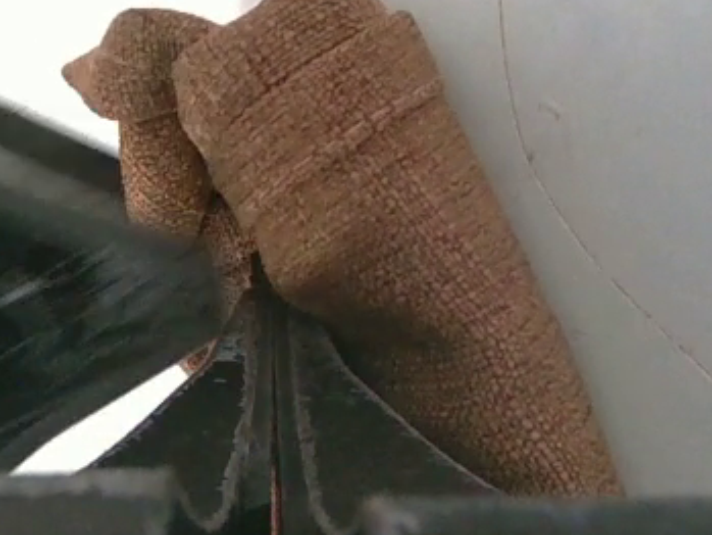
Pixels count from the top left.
Estimate how far from the lens the spot at pixel (x=574, y=260) is. Roughly is fine. Answer in a sentence.
The range from the camera to the spot at pixel (x=574, y=260) is 113 mm.
how far the spot at pixel (x=439, y=413) from the spot at pixel (x=462, y=56)
Roughly is fine. Answer in a sentence.
The distance from the spot at pixel (x=439, y=413) to the spot at pixel (x=462, y=56) is 48 mm.
Which is further into the scene, the spot at pixel (x=52, y=96) or the spot at pixel (x=462, y=56)? Answer in a sentence.
In this photo, of the spot at pixel (x=52, y=96) and the spot at pixel (x=462, y=56), the more distant one is the spot at pixel (x=52, y=96).
Report the depth value at the spot at pixel (x=649, y=427). Roughly is fine. Answer in a sentence.
The range from the camera to the spot at pixel (x=649, y=427) is 110 mm.
What distance separates the spot at pixel (x=439, y=413) from the camera? Roughly is fine. Answer in a sentence.
The camera's distance to the spot at pixel (x=439, y=413) comes out to 104 mm.
How much distance lies between the spot at pixel (x=649, y=427) and the spot at pixel (x=574, y=260), point to point? Roughly is fine. Answer in a sentence.
The distance separating the spot at pixel (x=649, y=427) and the spot at pixel (x=574, y=260) is roughly 22 mm.
